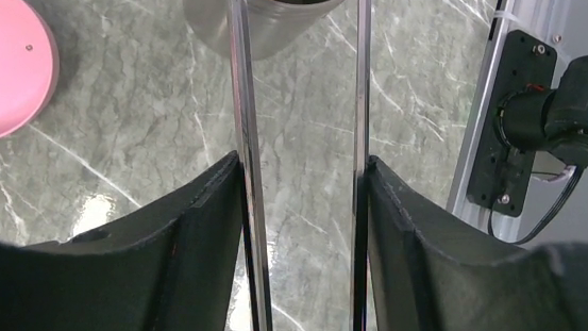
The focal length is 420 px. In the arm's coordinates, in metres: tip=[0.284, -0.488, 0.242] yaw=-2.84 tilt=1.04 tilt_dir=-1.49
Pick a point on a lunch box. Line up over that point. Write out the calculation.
Lunch box: pixel (265, 30)
Spot straight below the gripper: (228, 160)
Gap right in the picture ~ 0.005 m
Gap up in the picture ~ 0.080 m
Picture right, in the arm's axes = (cos(yaw), sin(yaw)) = (cos(-2.84), sin(-2.84)) = (-0.955, -0.297)
Picture up, in the arm's axes = (-sin(yaw), cos(yaw)) = (0.297, -0.955)
Move = gap right * picture right + gap up * picture up = 0.005 * (-0.955, -0.297) + 0.080 * (0.297, -0.955) = (0.019, -0.078) m
Goal = tip + move = (0.284, -0.488) + (0.019, -0.078) = (0.303, -0.566) m
Length of the move = sqrt(0.019**2 + (-0.078)**2) = 0.080 m
Already lined up (within 0.02 m)? 0.080 >= 0.02, so no
